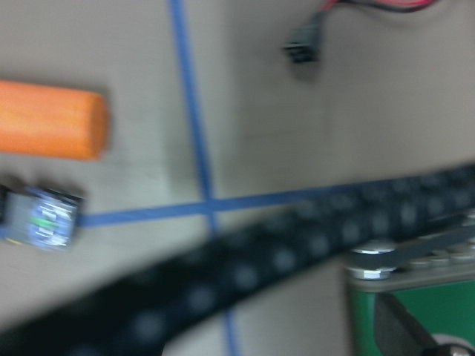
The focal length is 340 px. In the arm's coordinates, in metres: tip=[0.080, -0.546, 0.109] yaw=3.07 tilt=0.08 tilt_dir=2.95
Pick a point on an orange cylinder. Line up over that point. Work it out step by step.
Orange cylinder: pixel (48, 122)
Spot straight below the gripper: (244, 234)
Offset right in the image ~ -0.121 m
Offset up in the image ~ 0.088 m
Image right, in the arm's axes = (cos(yaw), sin(yaw)) = (cos(3.07), sin(3.07)) = (-0.997, 0.072)
Image up, in the arm's axes = (-sin(yaw), cos(yaw)) = (-0.072, -0.997)
Move = offset right * image right + offset up * image up = -0.121 * (-0.997, 0.072) + 0.088 * (-0.072, -0.997) = (0.114, -0.096) m
New position = tip + move = (0.080, -0.546) + (0.114, -0.096) = (0.194, -0.642) m
Distance to move = sqrt(0.114**2 + (-0.096)**2) = 0.149 m
Lined up already (within 0.02 m)? 0.149 >= 0.02, so no
